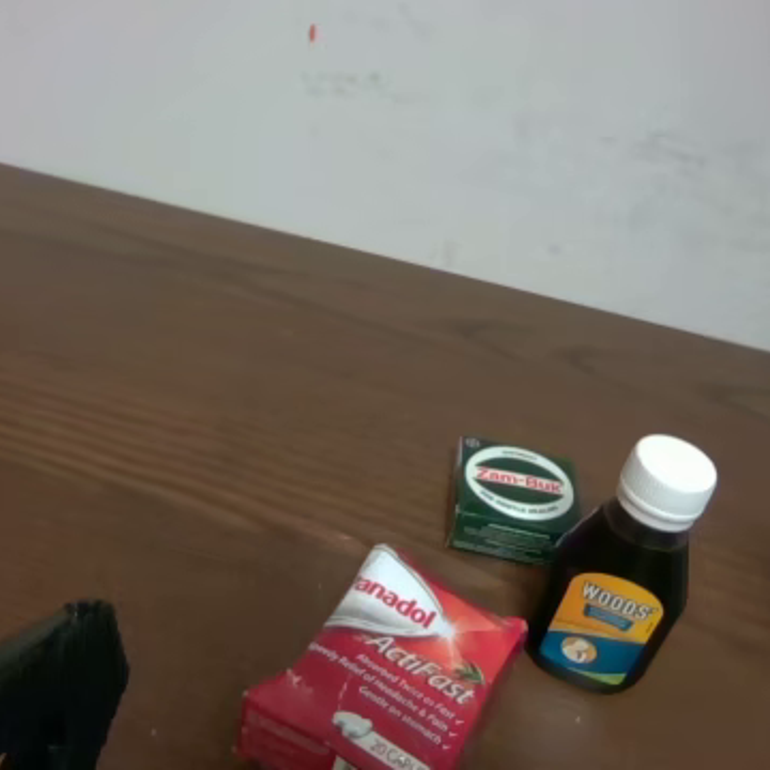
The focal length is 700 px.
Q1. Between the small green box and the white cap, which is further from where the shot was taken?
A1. The small green box

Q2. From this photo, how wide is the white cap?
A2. 2.8 cm

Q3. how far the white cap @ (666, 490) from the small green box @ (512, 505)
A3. 11.4 cm

